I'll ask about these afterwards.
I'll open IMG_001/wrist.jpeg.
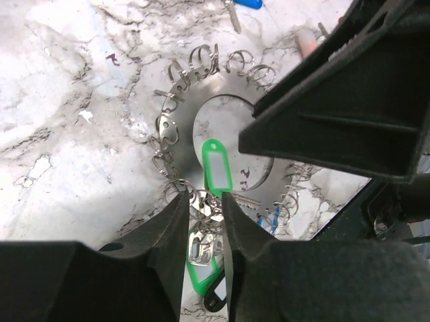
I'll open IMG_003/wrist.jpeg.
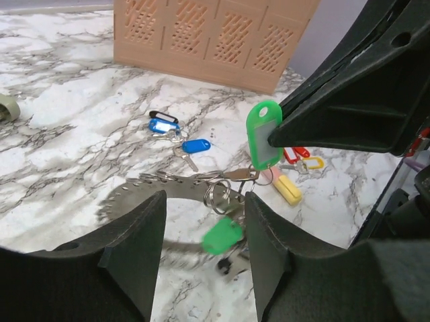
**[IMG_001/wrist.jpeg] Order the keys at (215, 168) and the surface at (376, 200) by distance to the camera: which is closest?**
keys at (215, 168)

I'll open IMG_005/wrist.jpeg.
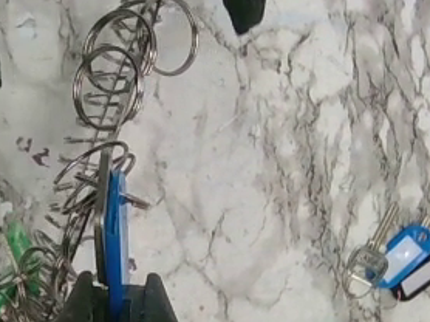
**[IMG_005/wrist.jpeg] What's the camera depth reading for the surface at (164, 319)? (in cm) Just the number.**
10.7

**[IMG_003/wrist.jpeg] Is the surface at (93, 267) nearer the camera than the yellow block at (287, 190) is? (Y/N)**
Y

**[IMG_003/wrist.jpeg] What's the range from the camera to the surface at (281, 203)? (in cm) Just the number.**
38.5

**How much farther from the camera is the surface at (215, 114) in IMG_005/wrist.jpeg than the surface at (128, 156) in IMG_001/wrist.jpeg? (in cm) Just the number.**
17.0

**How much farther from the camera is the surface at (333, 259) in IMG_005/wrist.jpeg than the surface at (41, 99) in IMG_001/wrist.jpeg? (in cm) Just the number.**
23.0

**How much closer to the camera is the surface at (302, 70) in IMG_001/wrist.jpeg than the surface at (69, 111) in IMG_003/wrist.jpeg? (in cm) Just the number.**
21.0

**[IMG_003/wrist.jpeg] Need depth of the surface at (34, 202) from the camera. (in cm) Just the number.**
28.5

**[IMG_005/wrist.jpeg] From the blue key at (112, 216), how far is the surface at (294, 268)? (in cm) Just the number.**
27.3

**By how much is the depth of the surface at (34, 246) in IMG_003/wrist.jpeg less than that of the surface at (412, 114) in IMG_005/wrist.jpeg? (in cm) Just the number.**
12.7

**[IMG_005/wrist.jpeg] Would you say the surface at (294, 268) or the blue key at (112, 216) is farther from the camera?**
surface at (294, 268)

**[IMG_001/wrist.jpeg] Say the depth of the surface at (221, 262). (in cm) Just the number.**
20.3

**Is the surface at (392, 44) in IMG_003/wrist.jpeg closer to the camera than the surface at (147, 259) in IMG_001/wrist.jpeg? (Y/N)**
N

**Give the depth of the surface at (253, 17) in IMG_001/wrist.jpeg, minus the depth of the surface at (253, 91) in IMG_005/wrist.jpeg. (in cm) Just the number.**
-7.6

